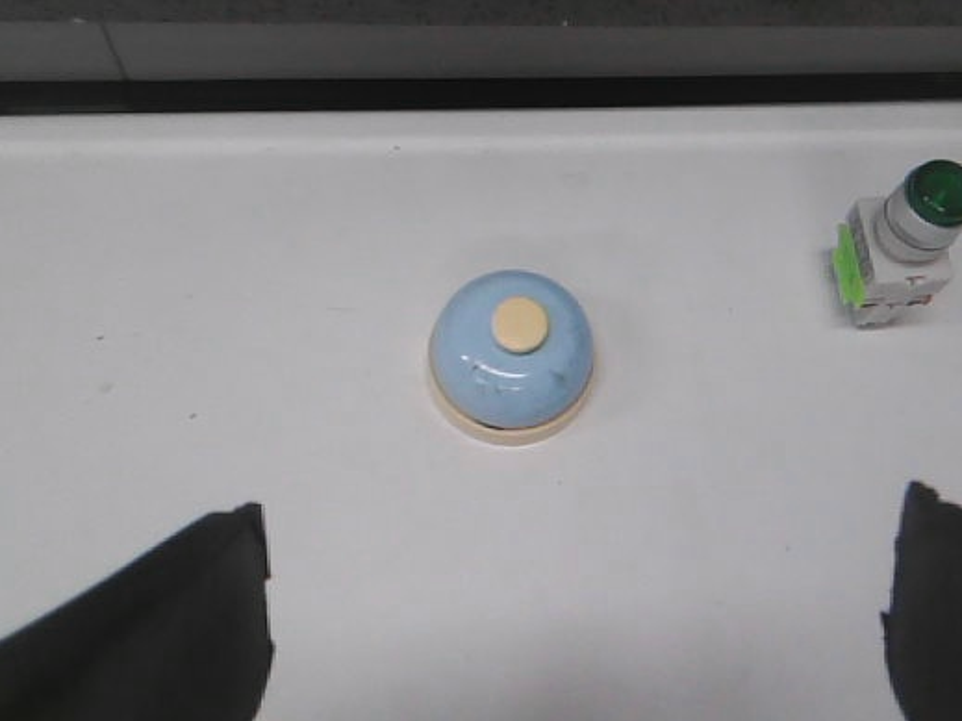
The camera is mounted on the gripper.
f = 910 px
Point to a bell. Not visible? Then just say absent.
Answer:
[514, 358]
